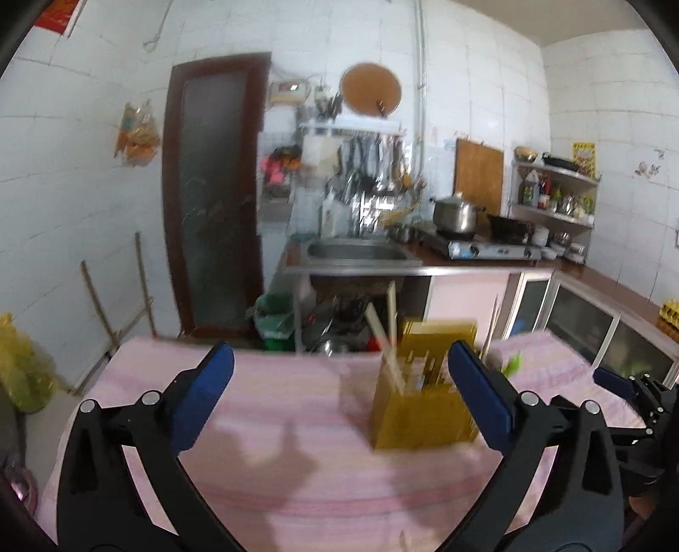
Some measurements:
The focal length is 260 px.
1. need distance the surface at 456,367 to the surface at 305,220
Answer in meters.
About 1.44 m apart.
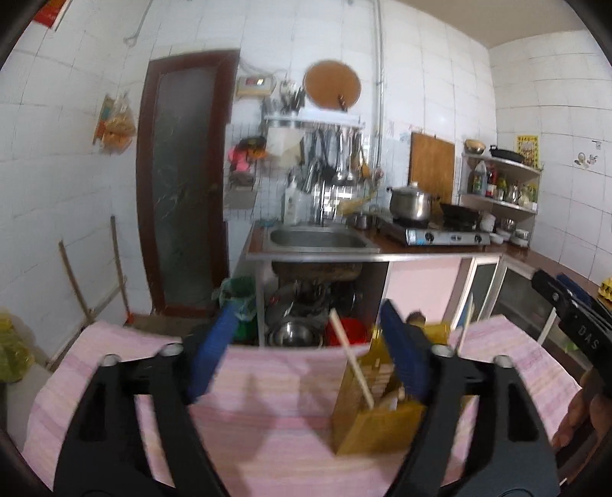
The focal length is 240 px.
2. need distance the surface at 468,410 to the surface at 218,239
Answer in meters.
About 1.47 m apart.
